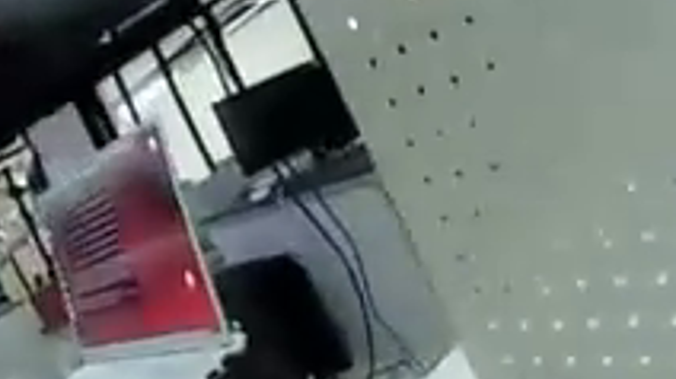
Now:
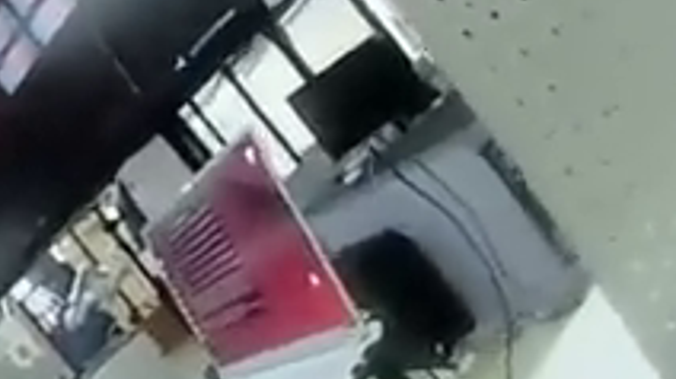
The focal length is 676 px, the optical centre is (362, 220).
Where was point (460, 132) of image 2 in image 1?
[368, 174]
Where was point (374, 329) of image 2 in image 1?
[238, 340]
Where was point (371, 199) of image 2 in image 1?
[272, 221]
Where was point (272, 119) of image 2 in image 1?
[196, 123]
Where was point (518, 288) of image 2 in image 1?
[388, 334]
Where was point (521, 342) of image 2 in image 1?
out of view
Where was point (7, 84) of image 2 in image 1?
out of view
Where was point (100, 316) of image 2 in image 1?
out of view
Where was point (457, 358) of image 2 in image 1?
out of view
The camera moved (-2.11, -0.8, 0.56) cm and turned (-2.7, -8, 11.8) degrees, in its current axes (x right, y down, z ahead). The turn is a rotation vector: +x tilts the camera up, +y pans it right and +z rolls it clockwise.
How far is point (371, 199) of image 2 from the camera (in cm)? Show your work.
In image 1: (272, 221)
Lens distortion: small
Without the rotation = (272, 221) rotated by (2.7, 8, -11.8) degrees = (365, 198)
Disparity in x = 365 - 371 = -6 px, too small to triangulate
Depth by eye ~ 276.6 cm
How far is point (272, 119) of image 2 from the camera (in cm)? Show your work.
In image 1: (196, 123)
Lens distortion: small
Without the rotation = (196, 123) rotated by (2.7, 8, -11.8) degrees = (273, 119)
Disparity in x = 273 - 272 = 1 px, too small to triangulate
Depth by eye ~ 578.5 cm
